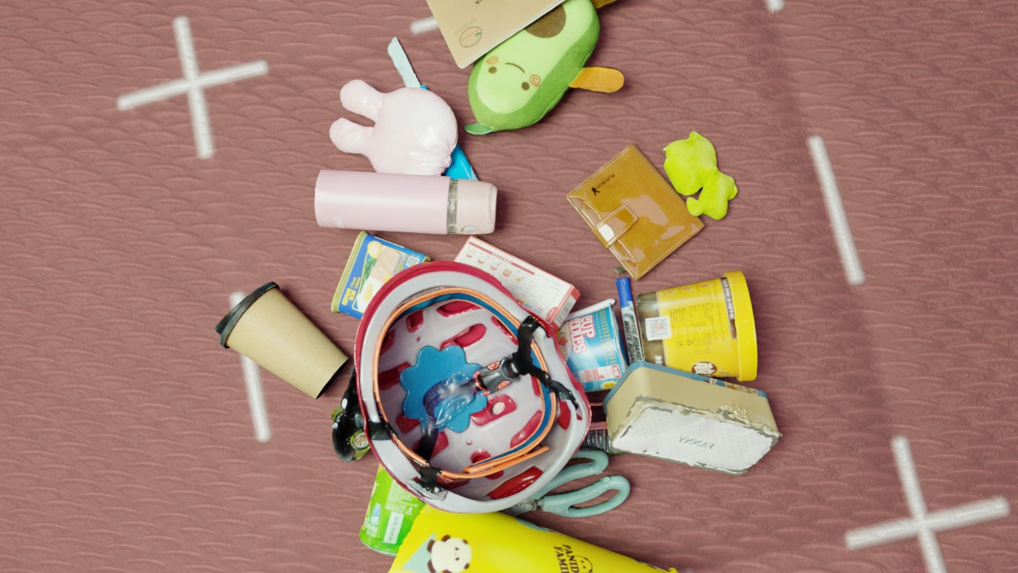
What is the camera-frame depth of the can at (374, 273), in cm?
84.8
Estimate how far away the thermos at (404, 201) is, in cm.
83.1
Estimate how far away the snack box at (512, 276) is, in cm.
81.5
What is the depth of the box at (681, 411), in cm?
76.4
